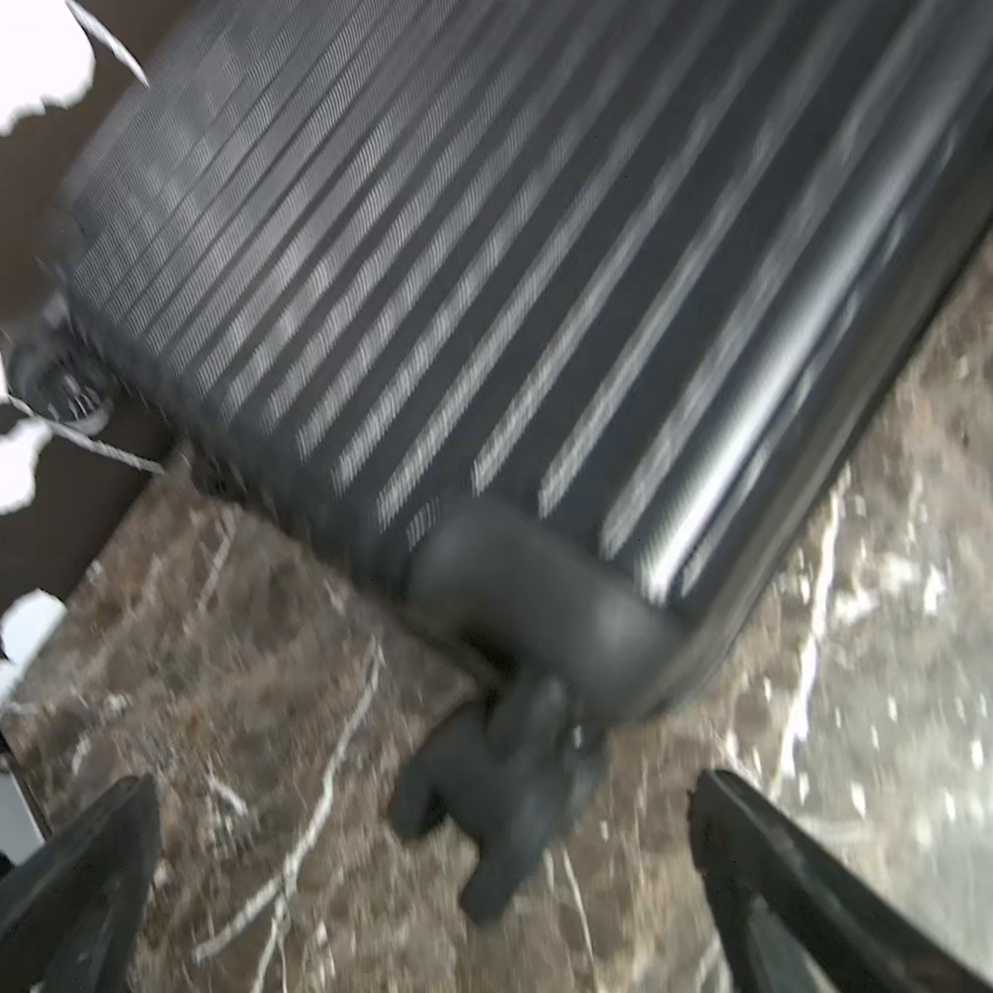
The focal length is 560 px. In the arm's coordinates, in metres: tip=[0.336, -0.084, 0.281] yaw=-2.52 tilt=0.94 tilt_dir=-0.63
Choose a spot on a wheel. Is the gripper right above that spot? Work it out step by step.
Wheel: pixel (506, 800)
Where the gripper would land: (519, 775)
Gap right in the image: about -0.004 m
Gap up in the image: about -0.006 m
Image right, in the arm's axes = (cos(yaw), sin(yaw)) = (cos(-2.52), sin(-2.52)) = (-0.813, -0.582)
Image up, in the arm's axes = (-sin(yaw), cos(yaw)) = (0.582, -0.813)
Move = gap right * image right + gap up * image up = -0.004 * (-0.813, -0.582) + (-0.006) * (0.582, -0.813) = (0.000, 0.007) m
New position = tip + move = (0.336, -0.084) + (0.000, 0.007) = (0.336, -0.077) m
Distance to move = sqrt(0.000^2 + 0.007^2) = 0.007 m
Lined up (within 0.02 m)? 0.007 < 0.02, so yes
